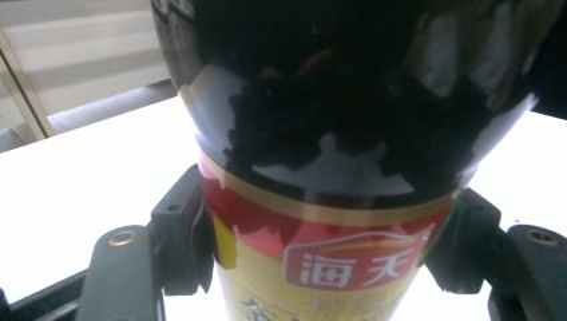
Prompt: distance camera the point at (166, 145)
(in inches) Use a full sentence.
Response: The distance from the camera to the point at (166, 145) is 11 inches.

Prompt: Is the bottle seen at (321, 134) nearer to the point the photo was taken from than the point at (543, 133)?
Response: yes

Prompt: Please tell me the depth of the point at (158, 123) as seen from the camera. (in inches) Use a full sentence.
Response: The range from the camera to the point at (158, 123) is 14 inches.

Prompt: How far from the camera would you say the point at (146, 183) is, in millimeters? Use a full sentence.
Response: From the lens, the point at (146, 183) is about 237 millimeters away.

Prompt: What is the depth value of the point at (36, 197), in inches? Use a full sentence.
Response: The estimated depth of the point at (36, 197) from the camera is 9 inches.

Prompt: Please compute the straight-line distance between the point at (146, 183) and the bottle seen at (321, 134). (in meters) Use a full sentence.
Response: The Euclidean distance from the point at (146, 183) to the bottle seen at (321, 134) measures 0.24 meters.

